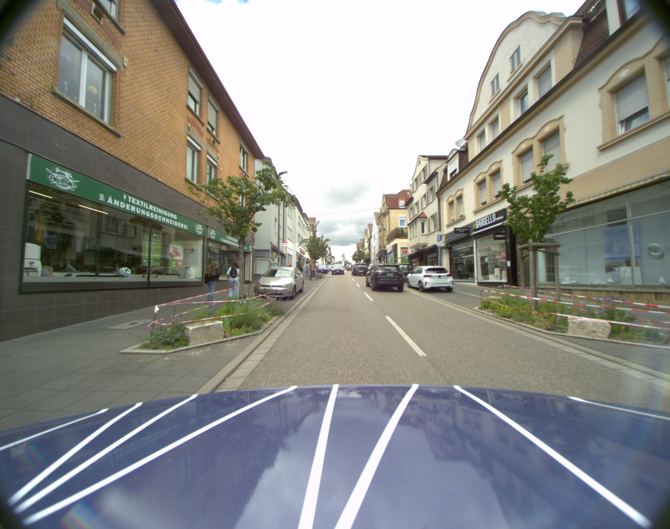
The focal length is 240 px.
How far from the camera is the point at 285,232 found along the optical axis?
2995cm

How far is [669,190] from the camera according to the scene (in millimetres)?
6796

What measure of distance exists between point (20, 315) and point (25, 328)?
29cm

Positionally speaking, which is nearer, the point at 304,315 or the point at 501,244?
the point at 304,315

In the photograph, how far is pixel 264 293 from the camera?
9.89 meters

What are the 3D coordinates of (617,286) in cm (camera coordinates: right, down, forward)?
(986, 68, 825)

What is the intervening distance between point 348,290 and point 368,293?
2.08 meters

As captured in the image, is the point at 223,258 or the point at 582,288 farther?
the point at 223,258

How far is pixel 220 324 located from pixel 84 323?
3.97 metres

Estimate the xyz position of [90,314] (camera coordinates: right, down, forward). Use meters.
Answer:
(-6.31, 1.22, 6.04)

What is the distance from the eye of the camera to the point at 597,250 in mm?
8984

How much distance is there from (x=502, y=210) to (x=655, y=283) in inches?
271

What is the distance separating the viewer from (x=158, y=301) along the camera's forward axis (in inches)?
329

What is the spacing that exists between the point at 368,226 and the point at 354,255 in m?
10.2

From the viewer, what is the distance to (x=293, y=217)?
3399cm

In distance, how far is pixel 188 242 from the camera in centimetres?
1100

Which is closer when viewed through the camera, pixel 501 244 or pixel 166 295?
pixel 166 295

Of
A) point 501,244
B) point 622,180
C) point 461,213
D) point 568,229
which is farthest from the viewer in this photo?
point 461,213

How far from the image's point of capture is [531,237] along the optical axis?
6.66m

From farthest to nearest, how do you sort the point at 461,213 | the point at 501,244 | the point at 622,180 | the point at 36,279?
1. the point at 461,213
2. the point at 501,244
3. the point at 622,180
4. the point at 36,279

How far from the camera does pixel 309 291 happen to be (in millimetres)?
14726

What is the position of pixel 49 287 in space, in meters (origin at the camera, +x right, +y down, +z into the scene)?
(-6.41, 0.46, 5.26)

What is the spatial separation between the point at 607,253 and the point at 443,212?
12658 millimetres
